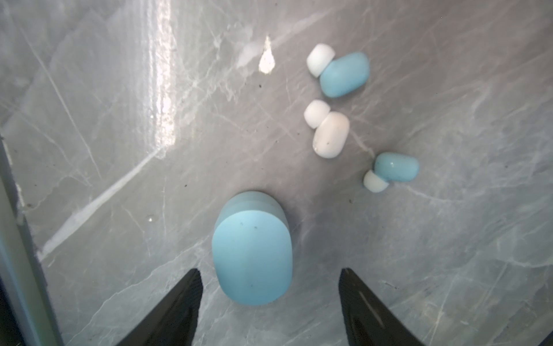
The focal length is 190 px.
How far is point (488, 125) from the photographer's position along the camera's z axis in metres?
0.109

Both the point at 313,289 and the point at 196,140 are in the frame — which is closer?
the point at 196,140

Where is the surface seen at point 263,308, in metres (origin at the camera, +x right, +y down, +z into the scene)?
(-0.005, 0.101, 0.147)

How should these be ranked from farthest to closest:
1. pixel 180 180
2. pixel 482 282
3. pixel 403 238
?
1. pixel 482 282
2. pixel 403 238
3. pixel 180 180

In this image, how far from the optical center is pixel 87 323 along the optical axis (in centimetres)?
14.0

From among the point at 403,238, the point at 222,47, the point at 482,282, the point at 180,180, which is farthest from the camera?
the point at 482,282

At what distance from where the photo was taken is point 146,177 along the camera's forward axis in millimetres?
105

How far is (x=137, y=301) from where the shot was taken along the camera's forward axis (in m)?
0.136

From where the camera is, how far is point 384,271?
5.60 inches

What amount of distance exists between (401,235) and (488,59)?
102 mm

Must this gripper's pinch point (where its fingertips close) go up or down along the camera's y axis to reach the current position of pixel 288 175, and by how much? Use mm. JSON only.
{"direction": "up", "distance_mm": 46}

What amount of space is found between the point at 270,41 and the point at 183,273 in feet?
0.457

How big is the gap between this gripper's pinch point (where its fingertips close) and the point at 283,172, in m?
0.051

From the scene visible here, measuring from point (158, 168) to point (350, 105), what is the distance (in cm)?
10.5

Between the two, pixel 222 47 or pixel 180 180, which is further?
pixel 180 180

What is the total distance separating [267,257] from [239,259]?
1.4 cm

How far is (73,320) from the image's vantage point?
0.138 meters

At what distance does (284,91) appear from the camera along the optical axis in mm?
95

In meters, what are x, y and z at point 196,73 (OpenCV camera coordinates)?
(-0.034, -0.041, 0.090)

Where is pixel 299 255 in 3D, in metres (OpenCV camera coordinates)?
(0.020, 0.056, 0.131)

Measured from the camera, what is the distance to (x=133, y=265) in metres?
0.125

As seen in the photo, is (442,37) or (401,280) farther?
(401,280)

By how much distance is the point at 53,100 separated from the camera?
9.0cm

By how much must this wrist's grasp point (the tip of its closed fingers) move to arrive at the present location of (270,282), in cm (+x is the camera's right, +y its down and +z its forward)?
(0.1, 0.8, 1.0)

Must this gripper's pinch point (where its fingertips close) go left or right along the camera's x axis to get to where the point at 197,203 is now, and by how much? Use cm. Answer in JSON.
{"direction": "left", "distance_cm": 4.1}

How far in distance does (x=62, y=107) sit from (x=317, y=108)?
0.120 metres

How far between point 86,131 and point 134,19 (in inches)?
2.17
